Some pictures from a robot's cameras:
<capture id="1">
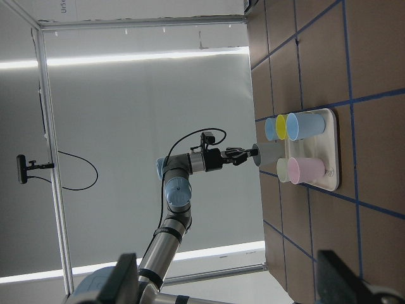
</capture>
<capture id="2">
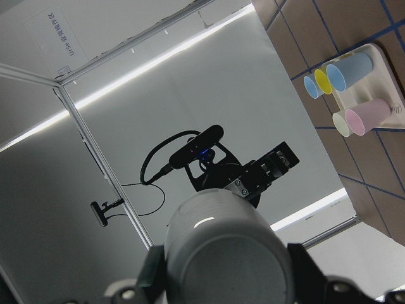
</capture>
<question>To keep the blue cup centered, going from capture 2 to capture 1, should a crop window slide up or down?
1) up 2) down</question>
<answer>2) down</answer>
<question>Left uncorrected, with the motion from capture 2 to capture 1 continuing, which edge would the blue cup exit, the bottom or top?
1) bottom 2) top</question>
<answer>1) bottom</answer>
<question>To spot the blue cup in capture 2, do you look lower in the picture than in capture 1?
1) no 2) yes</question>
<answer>1) no</answer>
